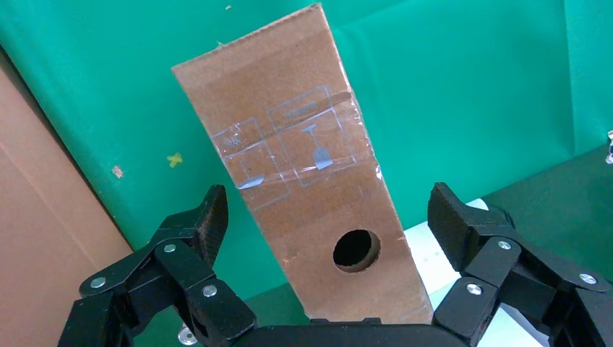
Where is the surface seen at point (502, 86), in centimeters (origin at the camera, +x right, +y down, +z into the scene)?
(23.9, -11.1, 38.2)

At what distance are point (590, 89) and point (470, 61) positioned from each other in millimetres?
176

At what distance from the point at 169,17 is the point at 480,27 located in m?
0.34

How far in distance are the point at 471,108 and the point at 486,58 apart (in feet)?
0.19

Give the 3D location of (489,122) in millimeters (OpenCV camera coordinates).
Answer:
(232, -70, 398)

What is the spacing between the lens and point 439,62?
361 mm

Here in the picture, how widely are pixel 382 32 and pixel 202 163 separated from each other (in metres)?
0.25

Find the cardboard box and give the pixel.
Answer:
(303, 181)

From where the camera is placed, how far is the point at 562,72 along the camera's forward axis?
0.39 metres

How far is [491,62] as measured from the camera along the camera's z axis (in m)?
0.37

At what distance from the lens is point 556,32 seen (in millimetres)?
365

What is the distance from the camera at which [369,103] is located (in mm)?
363

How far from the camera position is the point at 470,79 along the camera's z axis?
0.37 m

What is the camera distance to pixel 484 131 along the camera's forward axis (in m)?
0.40

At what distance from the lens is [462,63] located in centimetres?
36.5
